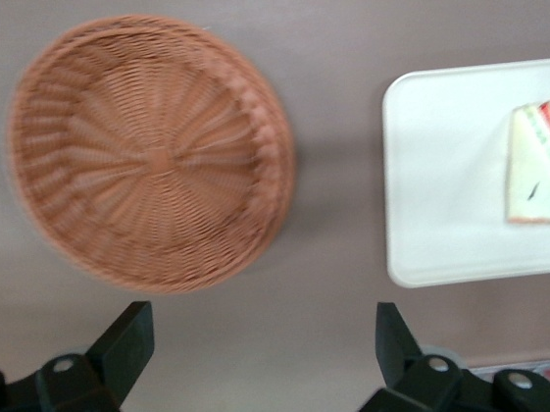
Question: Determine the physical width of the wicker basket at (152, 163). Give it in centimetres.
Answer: 28.7 centimetres

